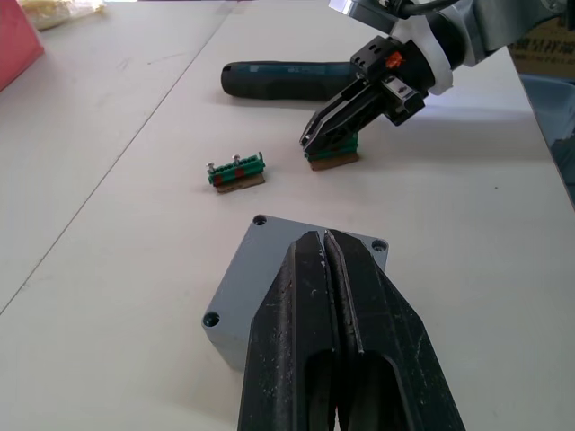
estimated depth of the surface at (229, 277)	18 centimetres.
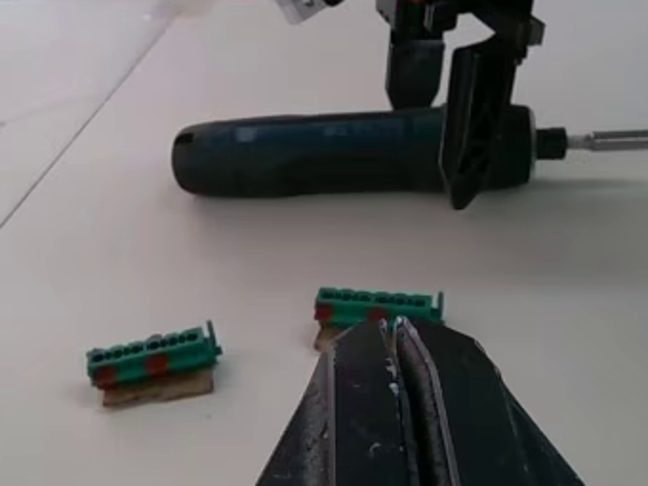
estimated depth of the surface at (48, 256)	36 centimetres.
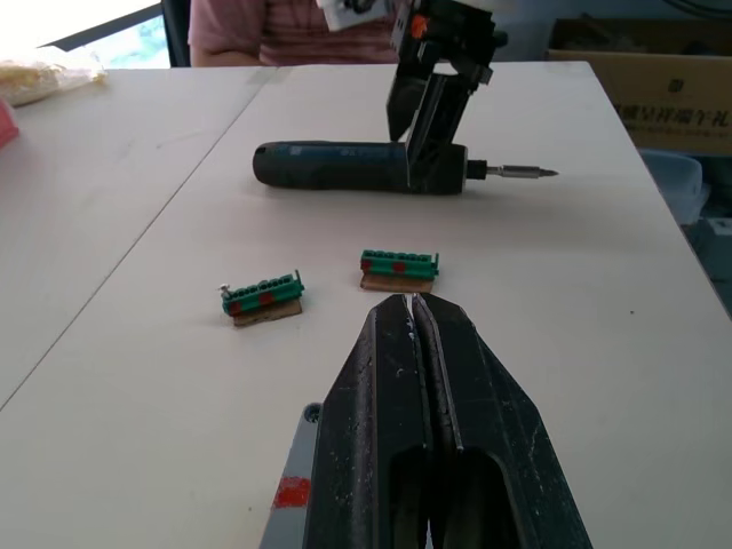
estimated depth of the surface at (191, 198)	39 centimetres.
